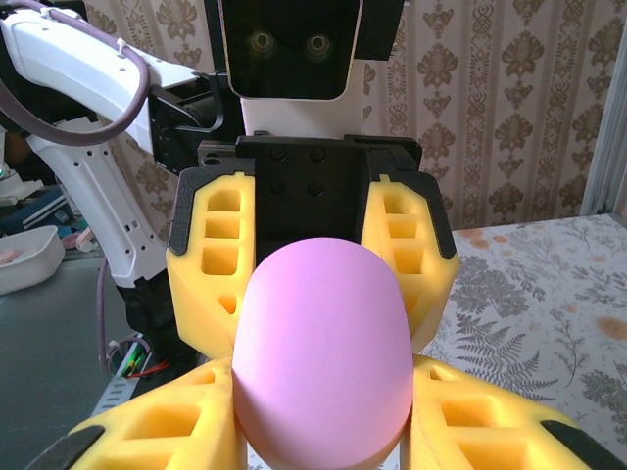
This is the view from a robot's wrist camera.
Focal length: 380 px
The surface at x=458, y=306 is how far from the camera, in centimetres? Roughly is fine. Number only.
56
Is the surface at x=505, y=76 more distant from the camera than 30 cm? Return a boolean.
True
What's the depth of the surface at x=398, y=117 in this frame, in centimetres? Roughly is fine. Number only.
70
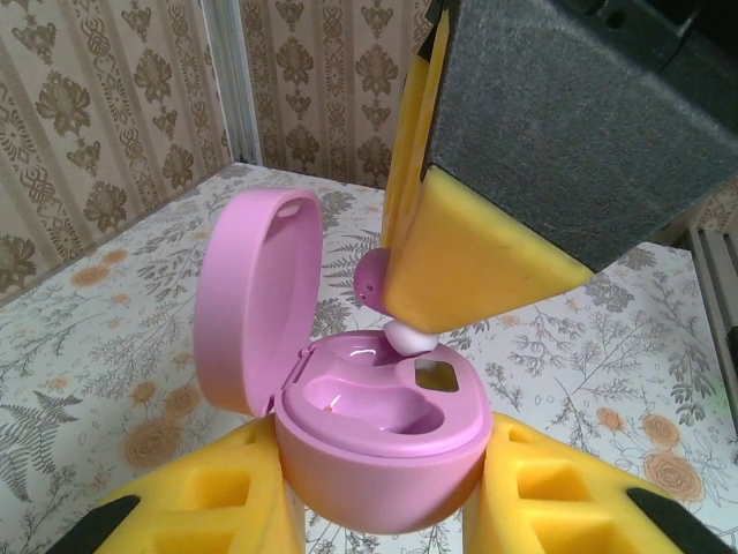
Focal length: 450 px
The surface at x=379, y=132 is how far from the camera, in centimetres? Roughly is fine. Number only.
72
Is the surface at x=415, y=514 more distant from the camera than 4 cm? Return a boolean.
True
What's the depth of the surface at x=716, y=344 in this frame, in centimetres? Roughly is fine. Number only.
44
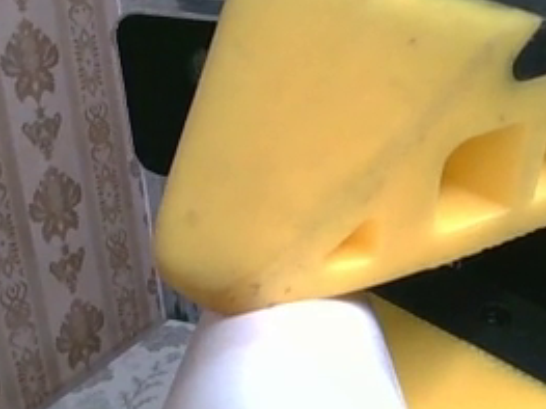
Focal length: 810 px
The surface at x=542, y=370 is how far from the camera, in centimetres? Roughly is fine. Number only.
13
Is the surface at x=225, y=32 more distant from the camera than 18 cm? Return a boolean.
False
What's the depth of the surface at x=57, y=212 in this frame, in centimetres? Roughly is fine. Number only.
77
